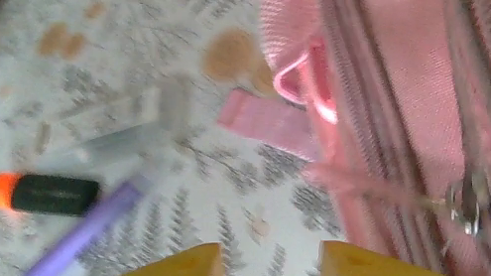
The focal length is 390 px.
The TCP must translate sideways to align with the orange cap at (1,191), by 195 millimeters to the left.
The fingertips would come level with the purple pen at (87,237) after a forward move of 115 millimeters.
With respect to the fingers, the purple pen at (87,237) is located on the left.
